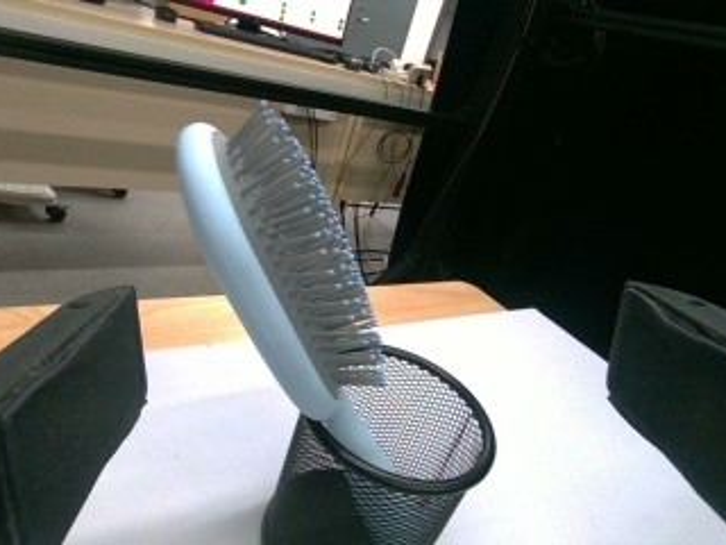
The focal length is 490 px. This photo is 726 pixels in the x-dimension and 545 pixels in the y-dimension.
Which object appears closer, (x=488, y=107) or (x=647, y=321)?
(x=647, y=321)

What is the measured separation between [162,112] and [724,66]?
127.3 cm

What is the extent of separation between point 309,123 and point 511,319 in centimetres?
107.0

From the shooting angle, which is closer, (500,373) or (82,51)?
(500,373)

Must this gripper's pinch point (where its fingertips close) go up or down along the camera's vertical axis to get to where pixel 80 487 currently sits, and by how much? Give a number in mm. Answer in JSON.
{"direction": "down", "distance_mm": 23}

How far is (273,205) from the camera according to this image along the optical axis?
0.144 metres

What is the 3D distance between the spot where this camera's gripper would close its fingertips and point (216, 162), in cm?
6.2

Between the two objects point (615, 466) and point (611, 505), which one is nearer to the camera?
point (611, 505)

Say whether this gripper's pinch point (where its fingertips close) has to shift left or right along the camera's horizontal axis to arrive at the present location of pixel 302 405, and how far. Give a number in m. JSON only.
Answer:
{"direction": "left", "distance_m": 0.022}

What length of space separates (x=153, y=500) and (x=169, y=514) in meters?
0.012

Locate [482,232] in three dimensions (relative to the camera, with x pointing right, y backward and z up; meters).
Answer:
(0.360, -1.537, 0.122)

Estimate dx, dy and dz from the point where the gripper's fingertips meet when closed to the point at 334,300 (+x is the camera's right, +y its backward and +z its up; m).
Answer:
(-0.010, -0.045, -0.002)

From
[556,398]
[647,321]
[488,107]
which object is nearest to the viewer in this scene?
[647,321]

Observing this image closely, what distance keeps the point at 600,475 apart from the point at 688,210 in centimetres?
101.1

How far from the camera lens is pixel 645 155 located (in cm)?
123.1

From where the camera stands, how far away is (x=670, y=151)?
1.183 m

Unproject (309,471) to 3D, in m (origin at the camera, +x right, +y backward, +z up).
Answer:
(-0.023, -0.206, -0.084)

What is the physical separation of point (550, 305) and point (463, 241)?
308 millimetres

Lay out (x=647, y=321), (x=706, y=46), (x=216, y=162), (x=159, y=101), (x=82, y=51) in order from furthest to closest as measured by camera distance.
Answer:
(x=159, y=101)
(x=706, y=46)
(x=82, y=51)
(x=216, y=162)
(x=647, y=321)

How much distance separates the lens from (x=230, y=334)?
1.340ft

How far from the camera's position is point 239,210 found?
0.446 ft

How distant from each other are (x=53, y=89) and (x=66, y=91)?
0.093 feet

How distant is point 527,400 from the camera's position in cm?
42.5

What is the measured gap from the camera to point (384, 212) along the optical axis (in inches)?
85.00

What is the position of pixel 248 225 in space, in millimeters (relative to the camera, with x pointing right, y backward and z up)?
(-33, -138, 13)

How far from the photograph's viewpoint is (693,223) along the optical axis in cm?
115.5

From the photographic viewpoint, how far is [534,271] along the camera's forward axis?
4.924 ft
